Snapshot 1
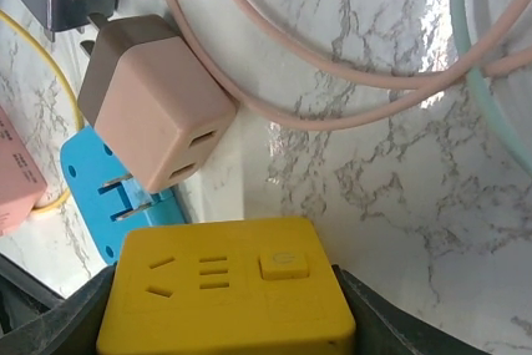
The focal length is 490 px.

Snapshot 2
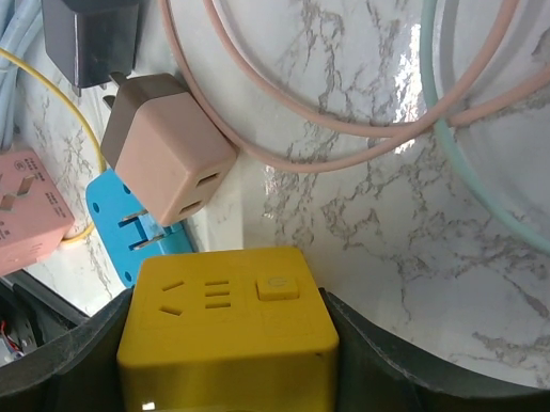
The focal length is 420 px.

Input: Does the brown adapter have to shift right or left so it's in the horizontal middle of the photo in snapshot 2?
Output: right
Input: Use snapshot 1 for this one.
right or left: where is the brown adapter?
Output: left
